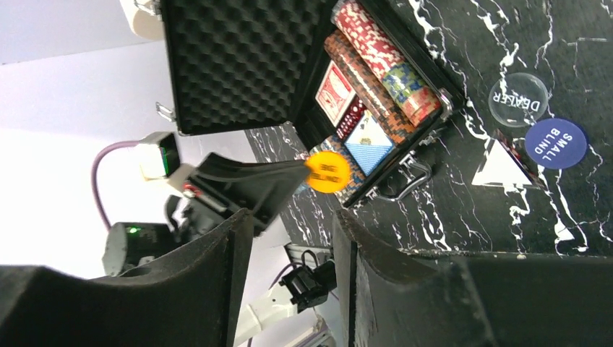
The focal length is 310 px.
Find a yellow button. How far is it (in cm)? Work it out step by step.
Pixel: (326, 163)
Edge pixels: (327, 151), (327, 192)
Apparent span = 192 - 151 = 41 px
Real span ~ 4.5 cm
Distance = focal length * real span / apparent span = 310 * 4.5 / 41 = 34.0 cm
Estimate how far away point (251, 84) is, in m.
0.505
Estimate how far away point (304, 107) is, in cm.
56.4
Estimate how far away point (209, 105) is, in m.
0.518
